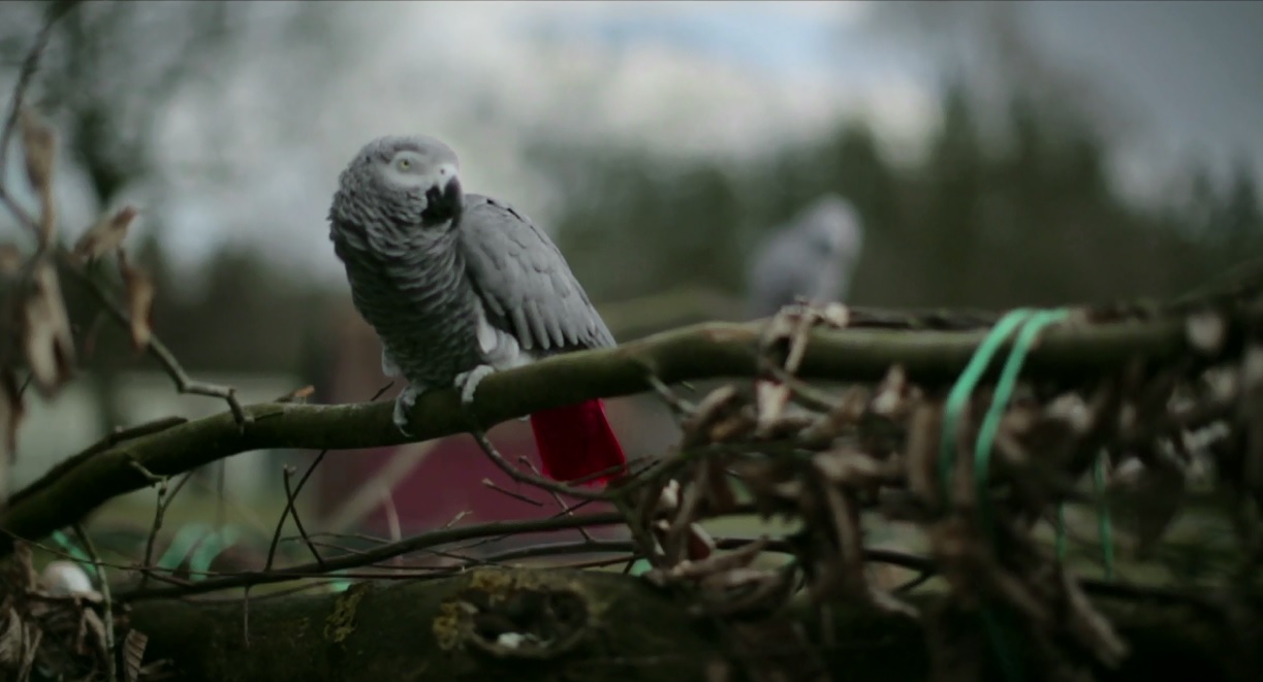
please estimate depth for the spot at pixel (611, 376) approx. 1.11 metres
Judging by depth only, is the grey parrot at (465, 292) nearer to the viewer than the thin twig at (377, 553)? Write 1 for yes and 0 for no. 0
Which sits closer to the camera, the spot at pixel (455, 283) or the dry brown leaf at (46, 331), in this frame? the dry brown leaf at (46, 331)
Is distance camera to the spot at pixel (373, 208) smaller than 0.6 metres? Write 1 for yes and 0 for no. 0
distance camera the spot at pixel (522, 328) approx. 1.46 metres
How far apart, point to point, are the spot at pixel (455, 283) and the dry brown leaf at (46, 331)? approx. 0.40 metres
So how far is the thin twig at (377, 553) from the grey parrot at (465, 292)? approx. 0.30 metres
